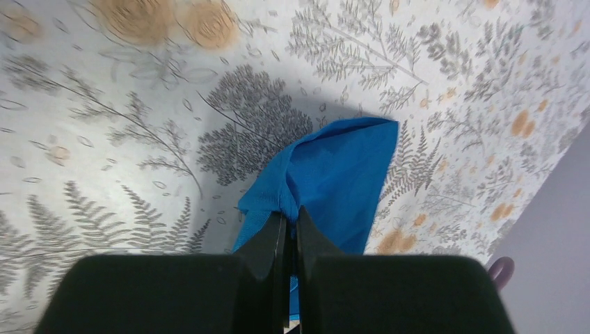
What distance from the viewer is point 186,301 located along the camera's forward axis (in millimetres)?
31

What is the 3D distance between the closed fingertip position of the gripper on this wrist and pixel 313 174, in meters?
0.075

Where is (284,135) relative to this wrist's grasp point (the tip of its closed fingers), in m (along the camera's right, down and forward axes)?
(-0.007, -0.047, 0.092)

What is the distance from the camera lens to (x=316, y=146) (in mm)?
219

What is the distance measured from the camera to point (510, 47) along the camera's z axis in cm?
34.4

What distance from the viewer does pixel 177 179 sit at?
0.212 metres

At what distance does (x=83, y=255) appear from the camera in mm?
201

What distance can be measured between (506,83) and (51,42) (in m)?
0.447

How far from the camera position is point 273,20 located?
19.8 cm

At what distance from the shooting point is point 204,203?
9.08 inches

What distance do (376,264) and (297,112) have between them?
0.695 feet

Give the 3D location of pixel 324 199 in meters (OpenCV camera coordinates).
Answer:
(0.023, 0.024, 0.243)

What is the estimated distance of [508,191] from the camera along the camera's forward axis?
51.8 centimetres

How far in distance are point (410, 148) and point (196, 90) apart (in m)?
0.235

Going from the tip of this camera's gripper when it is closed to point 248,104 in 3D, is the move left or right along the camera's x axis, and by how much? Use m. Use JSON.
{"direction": "left", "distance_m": 0.032}

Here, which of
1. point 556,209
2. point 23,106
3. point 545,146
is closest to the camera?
point 23,106

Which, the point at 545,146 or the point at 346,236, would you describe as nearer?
the point at 346,236

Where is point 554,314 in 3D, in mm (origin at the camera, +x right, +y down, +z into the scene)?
(498, 279, 573)

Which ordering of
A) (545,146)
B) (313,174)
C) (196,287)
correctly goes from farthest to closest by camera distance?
(545,146), (313,174), (196,287)

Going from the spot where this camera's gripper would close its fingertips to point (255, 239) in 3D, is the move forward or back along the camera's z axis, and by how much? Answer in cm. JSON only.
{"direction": "back", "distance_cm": 5.3}

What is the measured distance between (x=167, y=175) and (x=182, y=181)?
0.012m

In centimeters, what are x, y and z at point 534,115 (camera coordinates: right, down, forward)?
(35.9, -8.3, 44.6)

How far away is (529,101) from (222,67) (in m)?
0.443

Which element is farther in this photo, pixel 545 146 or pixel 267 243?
pixel 545 146

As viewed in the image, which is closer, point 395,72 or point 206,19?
point 206,19

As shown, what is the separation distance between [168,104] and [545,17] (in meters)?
0.434

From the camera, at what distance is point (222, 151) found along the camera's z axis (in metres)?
0.220
